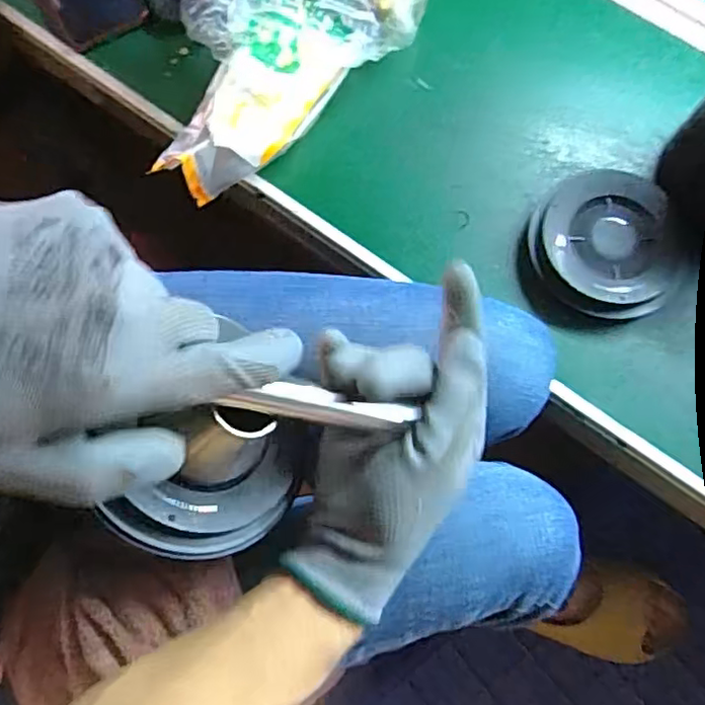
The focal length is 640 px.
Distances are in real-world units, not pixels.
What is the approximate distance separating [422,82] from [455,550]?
40.0cm

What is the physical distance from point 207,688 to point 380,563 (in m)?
0.094

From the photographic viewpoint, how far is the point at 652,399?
50.9 cm

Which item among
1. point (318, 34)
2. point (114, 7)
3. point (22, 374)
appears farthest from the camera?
point (114, 7)

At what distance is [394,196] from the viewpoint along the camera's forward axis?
0.537 metres

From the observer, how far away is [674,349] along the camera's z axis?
0.504 metres

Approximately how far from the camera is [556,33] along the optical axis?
1.852 feet

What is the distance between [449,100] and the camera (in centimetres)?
55.1

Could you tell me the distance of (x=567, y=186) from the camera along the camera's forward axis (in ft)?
1.687

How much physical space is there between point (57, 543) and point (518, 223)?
1.357ft

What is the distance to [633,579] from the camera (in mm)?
752

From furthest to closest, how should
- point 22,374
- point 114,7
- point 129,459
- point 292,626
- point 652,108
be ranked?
point 114,7
point 652,108
point 292,626
point 129,459
point 22,374

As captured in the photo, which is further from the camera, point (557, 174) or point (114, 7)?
point (114, 7)

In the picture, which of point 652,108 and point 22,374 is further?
point 652,108

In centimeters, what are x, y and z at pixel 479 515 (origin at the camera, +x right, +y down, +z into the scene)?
(7.2, 9.2, 36.1)

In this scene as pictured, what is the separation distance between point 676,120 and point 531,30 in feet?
0.487

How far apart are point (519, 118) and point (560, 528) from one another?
1.160ft

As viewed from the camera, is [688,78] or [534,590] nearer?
[534,590]

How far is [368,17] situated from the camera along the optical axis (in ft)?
1.660

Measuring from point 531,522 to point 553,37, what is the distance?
0.432 meters

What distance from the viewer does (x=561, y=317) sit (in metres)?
0.508

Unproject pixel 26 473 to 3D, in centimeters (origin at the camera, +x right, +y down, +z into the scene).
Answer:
(-10.8, 4.0, 21.2)

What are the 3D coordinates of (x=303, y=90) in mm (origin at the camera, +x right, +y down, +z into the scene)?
(-39, -205, 501)
